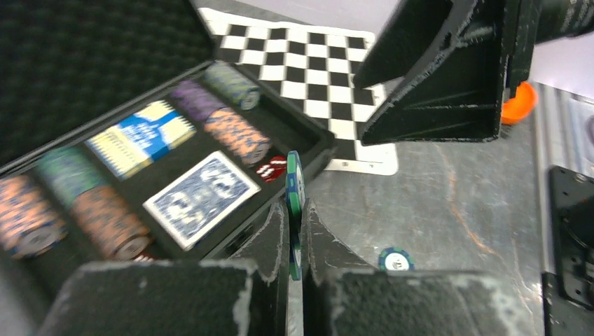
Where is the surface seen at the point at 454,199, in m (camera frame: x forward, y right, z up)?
(0.401, 0.203, -0.040)

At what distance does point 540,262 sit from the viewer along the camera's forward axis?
36.3 cm

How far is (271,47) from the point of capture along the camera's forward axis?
538 mm

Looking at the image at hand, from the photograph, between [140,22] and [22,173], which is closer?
[22,173]

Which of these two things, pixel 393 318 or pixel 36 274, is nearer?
pixel 393 318

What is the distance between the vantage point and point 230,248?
0.292 meters

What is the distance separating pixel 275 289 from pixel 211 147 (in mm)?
316

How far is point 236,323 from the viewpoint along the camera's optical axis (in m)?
0.031

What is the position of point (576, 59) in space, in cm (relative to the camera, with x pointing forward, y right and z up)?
(51.5, 47.0, 18.7)

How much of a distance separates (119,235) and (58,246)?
8.1 centimetres

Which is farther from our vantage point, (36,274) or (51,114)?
(51,114)

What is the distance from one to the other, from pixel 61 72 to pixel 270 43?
0.318 meters

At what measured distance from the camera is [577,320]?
329 mm

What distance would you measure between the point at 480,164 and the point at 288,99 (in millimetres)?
302

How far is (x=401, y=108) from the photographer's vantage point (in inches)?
7.14

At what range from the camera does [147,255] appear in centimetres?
27.9

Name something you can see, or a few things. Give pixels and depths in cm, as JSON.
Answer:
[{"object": "green-blue chip", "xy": [294, 183], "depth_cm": 13.2}, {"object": "case", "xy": [308, 136], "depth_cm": 38.2}]

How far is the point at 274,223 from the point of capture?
0.359ft
